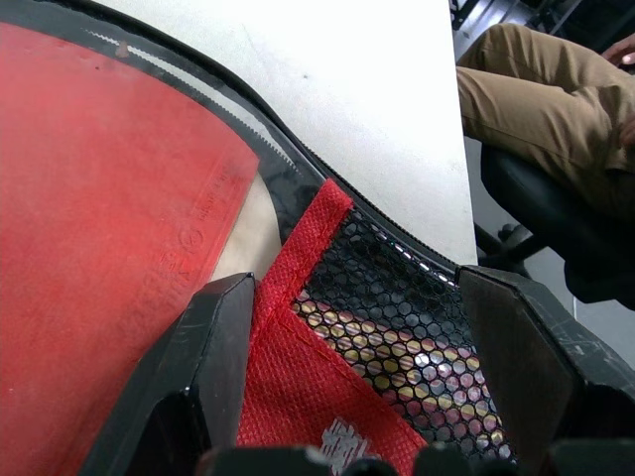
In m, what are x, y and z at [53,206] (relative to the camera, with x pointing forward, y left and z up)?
(0.092, 0.063, 0.008)

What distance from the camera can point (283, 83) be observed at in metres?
0.169

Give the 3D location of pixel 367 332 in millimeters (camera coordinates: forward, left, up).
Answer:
(111, -14, -26)

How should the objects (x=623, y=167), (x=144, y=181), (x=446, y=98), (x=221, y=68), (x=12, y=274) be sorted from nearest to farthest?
(x=12, y=274), (x=144, y=181), (x=221, y=68), (x=446, y=98), (x=623, y=167)

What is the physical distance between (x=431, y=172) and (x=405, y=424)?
11.8 centimetres

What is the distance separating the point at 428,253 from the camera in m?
0.126

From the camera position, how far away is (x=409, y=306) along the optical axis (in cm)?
11.8

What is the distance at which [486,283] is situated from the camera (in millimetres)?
89

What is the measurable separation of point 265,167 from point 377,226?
0.134ft

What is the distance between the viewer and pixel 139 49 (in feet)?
0.422

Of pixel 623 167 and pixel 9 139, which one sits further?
pixel 623 167

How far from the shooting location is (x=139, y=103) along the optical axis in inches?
4.59

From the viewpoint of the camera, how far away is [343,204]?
4.77 inches

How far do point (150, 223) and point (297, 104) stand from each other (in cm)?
9.1

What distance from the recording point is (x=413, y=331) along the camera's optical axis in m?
0.115

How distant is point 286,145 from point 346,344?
6.9 centimetres

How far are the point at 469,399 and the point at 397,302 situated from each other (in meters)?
0.034

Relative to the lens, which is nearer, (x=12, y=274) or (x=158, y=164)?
(x=12, y=274)

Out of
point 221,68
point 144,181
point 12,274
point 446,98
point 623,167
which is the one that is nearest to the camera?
point 12,274

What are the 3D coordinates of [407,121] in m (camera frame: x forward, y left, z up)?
(0.194, -0.045, 0.059)

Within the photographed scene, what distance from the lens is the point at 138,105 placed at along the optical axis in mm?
116

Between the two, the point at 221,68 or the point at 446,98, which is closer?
the point at 221,68
